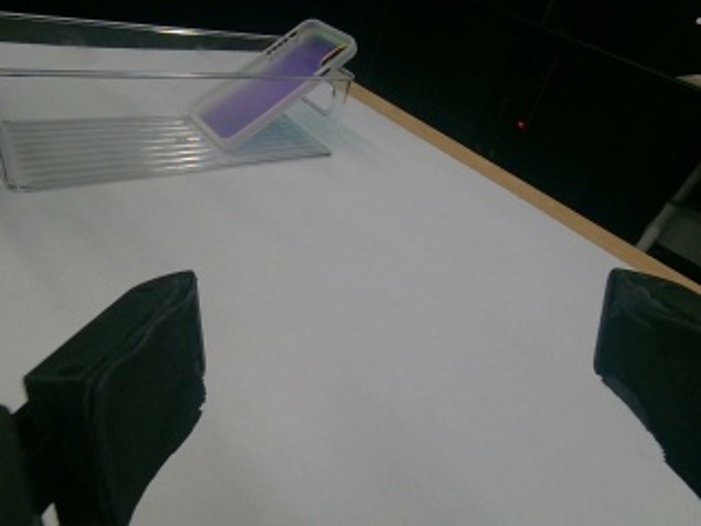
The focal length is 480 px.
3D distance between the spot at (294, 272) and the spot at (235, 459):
12.3 cm
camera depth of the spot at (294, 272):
28.8 cm
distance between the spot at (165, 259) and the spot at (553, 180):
165.7 cm
